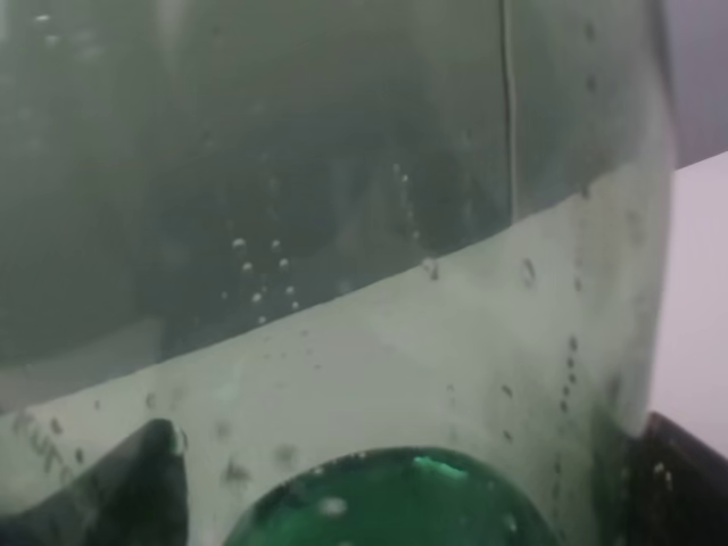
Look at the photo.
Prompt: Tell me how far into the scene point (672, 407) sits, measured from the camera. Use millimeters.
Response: 219

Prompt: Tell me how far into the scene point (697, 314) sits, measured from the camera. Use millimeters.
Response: 255

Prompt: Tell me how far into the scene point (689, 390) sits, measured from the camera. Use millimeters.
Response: 224

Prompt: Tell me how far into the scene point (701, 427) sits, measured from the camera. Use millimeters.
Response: 211

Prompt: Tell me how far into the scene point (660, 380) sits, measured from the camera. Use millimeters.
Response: 231

